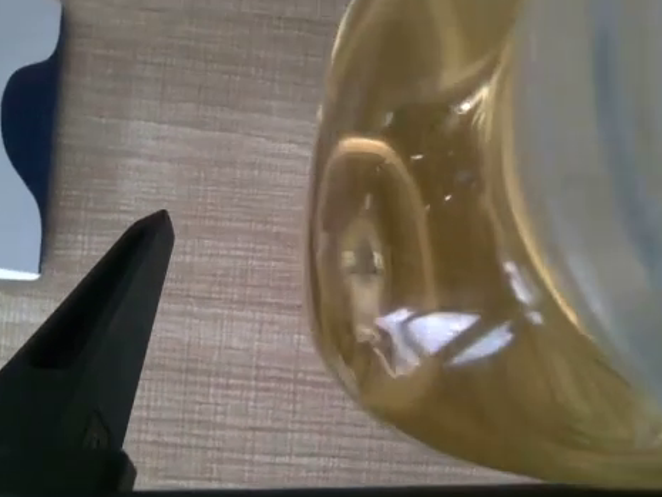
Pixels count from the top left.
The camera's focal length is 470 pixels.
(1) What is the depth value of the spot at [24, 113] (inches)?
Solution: About 5.9 inches.
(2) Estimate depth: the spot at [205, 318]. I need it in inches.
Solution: That's 7.2 inches.
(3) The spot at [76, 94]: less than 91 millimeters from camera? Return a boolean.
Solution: false
